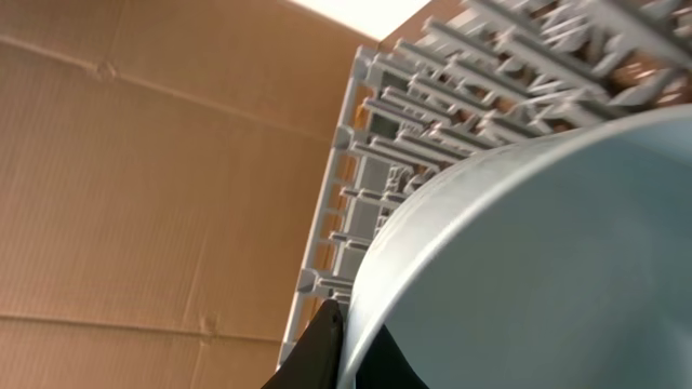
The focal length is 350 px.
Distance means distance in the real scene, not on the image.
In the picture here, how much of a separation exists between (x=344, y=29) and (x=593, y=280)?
2.092 ft

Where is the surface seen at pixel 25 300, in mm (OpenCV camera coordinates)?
(-461, 151, 495)

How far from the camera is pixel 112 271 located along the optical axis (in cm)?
53.4

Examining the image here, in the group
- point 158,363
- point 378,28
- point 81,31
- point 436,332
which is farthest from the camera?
point 378,28

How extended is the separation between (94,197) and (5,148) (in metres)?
0.12

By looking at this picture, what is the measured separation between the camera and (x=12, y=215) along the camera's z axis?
486 millimetres

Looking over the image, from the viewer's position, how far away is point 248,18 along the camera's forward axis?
59.0 cm

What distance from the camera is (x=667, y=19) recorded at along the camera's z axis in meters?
0.20

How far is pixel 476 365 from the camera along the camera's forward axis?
4.83 inches

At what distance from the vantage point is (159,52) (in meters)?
0.54

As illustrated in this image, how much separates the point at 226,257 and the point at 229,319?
10.7 centimetres

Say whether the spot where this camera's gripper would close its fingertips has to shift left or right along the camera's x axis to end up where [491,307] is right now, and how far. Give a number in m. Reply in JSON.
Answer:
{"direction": "right", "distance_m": 0.051}

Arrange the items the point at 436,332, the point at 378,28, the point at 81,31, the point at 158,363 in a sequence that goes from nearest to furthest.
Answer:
the point at 436,332 → the point at 81,31 → the point at 158,363 → the point at 378,28

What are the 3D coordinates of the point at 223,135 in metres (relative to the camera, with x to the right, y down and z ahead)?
(-0.209, -0.099, 0.584)

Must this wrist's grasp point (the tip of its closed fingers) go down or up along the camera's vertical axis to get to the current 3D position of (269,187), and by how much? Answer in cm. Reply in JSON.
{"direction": "up", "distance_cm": 4.7}

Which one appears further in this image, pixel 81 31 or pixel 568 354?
pixel 81 31

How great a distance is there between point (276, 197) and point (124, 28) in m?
0.34

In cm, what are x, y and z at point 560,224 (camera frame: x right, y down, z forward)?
(7.3, 1.0, 12.0)

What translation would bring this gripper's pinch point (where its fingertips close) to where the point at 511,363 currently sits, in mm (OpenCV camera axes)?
(60, 28, 31)

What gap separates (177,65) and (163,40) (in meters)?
0.04

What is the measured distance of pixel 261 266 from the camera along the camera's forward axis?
0.62 metres

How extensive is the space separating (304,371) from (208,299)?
23.36 inches

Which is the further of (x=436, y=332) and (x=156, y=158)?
(x=156, y=158)

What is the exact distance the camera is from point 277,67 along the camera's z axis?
612 millimetres

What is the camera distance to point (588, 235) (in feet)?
0.40

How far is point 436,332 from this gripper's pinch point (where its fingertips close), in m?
0.04

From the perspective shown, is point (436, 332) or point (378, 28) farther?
point (378, 28)
